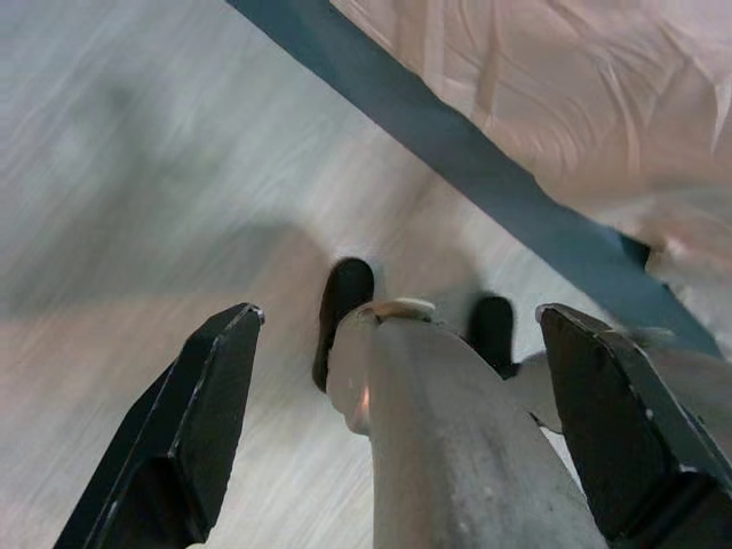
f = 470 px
### I'm trying to figure out how much farther back the surface at (9, 467) is than the surface at (527, 106). Any idea?
18.6 cm behind.

### Find the depth of the surface at (294, 388).
Depth: 64.3 cm.

### Q: distance between the surface at (9, 467) and the surface at (641, 261)?
83.7 cm or so.

### Next, the distance between the surface at (220, 485) and the surface at (253, 344).
Looks like 3.3 cm.

### Nearer to camera: the surface at (253, 344), or the surface at (195, 217)?
The surface at (253, 344) is in front.

### I'd like to know the distance between the surface at (527, 106) and the surface at (195, 217).
approx 43.0 cm

